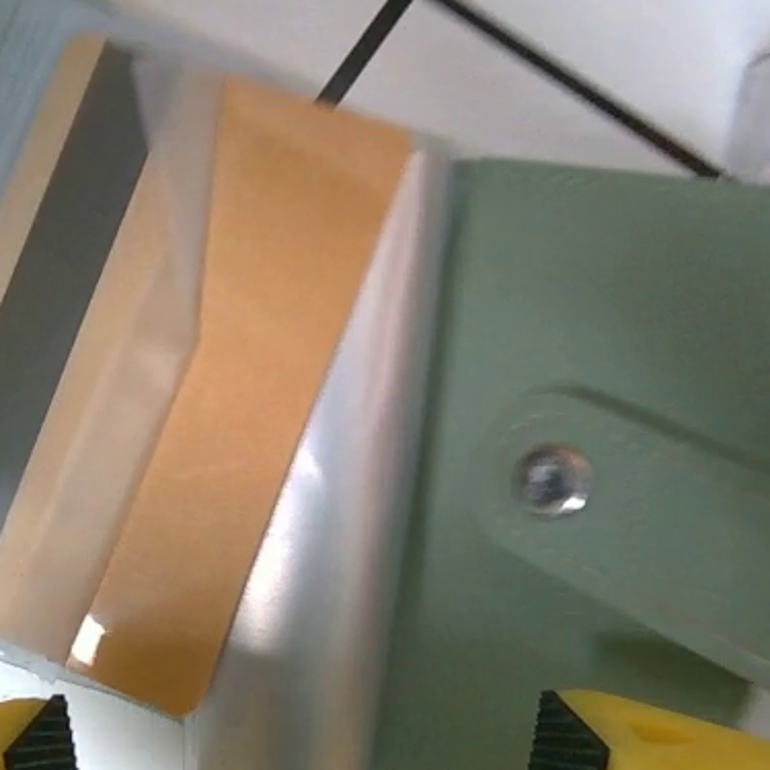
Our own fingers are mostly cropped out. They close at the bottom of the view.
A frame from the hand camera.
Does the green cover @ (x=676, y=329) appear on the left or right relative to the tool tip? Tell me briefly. Right for the green cover @ (x=676, y=329).
